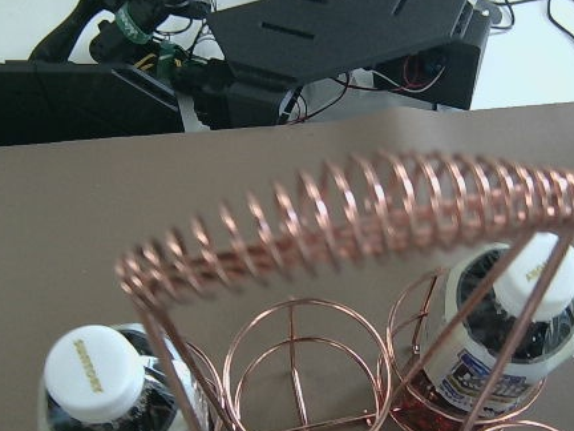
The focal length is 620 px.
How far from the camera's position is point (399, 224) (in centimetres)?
11.4

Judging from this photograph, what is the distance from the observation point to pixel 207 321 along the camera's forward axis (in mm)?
451

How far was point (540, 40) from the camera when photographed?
76.3 centimetres

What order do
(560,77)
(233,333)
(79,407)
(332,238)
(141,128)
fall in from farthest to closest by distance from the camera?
(560,77)
(141,128)
(233,333)
(79,407)
(332,238)

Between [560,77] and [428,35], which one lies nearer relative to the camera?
[428,35]

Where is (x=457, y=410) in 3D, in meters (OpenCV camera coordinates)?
(0.087, 0.100, 0.307)

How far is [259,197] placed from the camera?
50.9 cm

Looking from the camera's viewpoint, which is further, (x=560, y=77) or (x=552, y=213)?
(x=560, y=77)

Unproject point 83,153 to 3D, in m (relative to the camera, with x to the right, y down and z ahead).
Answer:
(-0.171, -0.051, 0.534)

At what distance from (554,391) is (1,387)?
380 mm

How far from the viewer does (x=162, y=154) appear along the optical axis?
532 mm

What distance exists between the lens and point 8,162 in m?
0.530

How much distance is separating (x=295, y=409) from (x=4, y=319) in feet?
0.718

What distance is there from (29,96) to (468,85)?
42.2cm

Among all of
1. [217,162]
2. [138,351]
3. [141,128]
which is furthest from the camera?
[141,128]

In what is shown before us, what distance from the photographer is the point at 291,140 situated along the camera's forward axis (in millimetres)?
540

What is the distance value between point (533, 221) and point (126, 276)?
7.8 centimetres

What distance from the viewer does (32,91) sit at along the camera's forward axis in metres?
0.545

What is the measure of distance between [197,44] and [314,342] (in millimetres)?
419

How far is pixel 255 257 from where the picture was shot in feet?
0.366

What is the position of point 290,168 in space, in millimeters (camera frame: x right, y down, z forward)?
(3, -40, 524)

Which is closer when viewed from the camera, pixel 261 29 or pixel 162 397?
pixel 162 397
